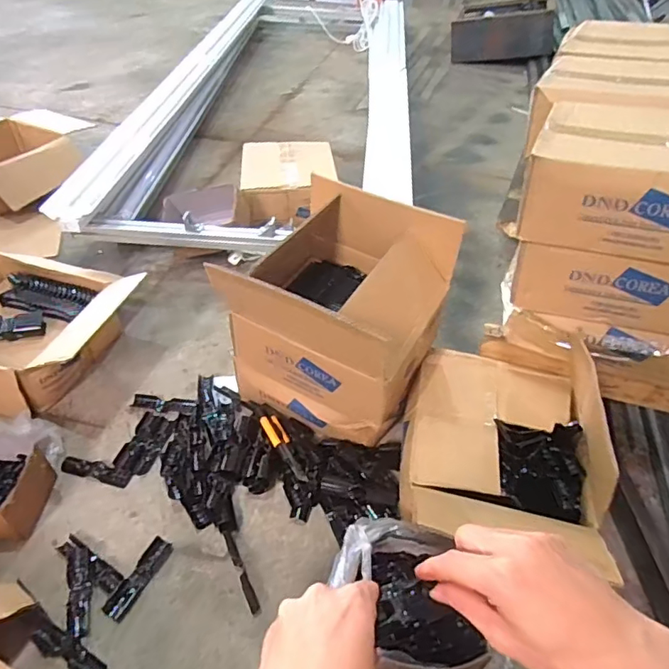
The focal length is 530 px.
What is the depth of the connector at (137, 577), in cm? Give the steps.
Edges: (168, 541), (108, 618)
Real size ≈ 15.2 cm
Size in pixels = √((168 − 108)² + (618 − 541)²) = 98 px
Distance from the camera = focal length × real size / size in pixels = 530 × 15.2 / 98 = 82.2 cm
